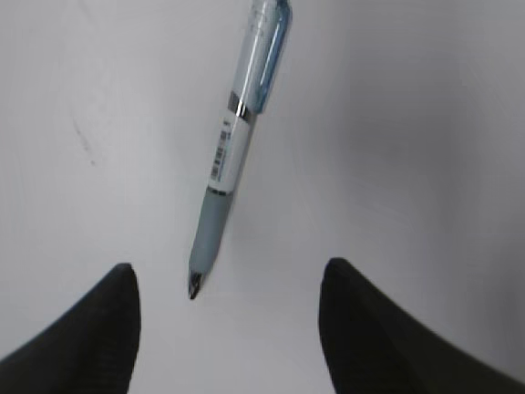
Input: Up-down offset from the TCP line to the pen, per the wrist camera in millimetres?
Output: up 67 millimetres
Input: Compute the lateral displacement of the pen from the center of the fingertips. In millimetres, please.
Output: right 17 millimetres
Input: The pen: still ahead of the fingertips after they advance 60 millimetres in the direction they face?
Output: yes
